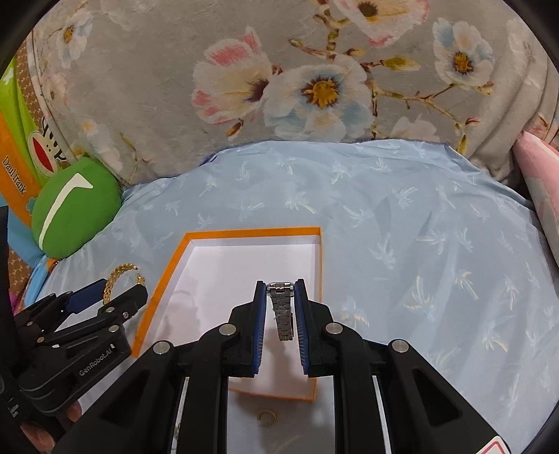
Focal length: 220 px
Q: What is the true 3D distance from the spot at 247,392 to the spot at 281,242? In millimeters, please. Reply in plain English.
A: The segment joining the spot at 247,392 and the spot at 281,242 has a length of 199 mm.
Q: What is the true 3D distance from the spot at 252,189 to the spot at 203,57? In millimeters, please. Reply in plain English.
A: The segment joining the spot at 252,189 and the spot at 203,57 has a length of 279 mm.
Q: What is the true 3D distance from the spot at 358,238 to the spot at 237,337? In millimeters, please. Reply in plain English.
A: The segment joining the spot at 358,238 and the spot at 237,337 has a length of 248 mm.
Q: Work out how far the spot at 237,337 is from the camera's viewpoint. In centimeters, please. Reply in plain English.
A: In camera coordinates, the spot at 237,337 has a depth of 7.5 cm.
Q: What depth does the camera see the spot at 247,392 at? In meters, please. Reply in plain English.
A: Along the camera's viewing axis, the spot at 247,392 is 0.148 m out.
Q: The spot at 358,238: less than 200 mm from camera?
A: No
